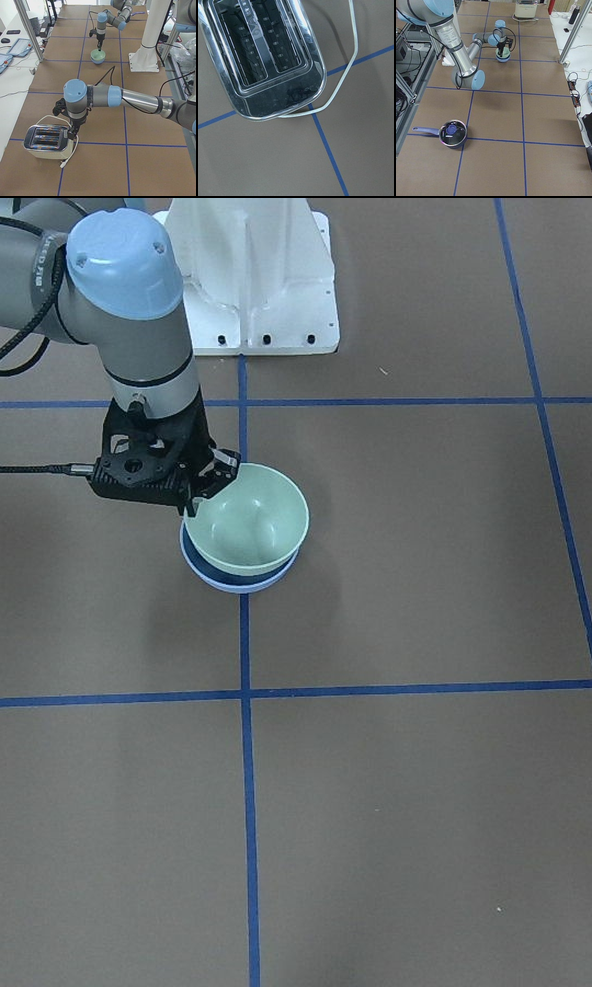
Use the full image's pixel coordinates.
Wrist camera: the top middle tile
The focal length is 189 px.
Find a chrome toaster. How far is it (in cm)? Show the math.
Position in the image: (261, 53)
Edges: (215, 67), (313, 33)
Size in pixels = √((313 - 215)² + (67 - 33)²) = 104 px
Real size ≈ 15.4 cm
Depth = focal length · real size / size in pixels = 189 · 15.4 / 104 = 28.0 cm
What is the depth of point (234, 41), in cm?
33.2
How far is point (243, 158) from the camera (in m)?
0.461
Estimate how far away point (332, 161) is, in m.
0.446
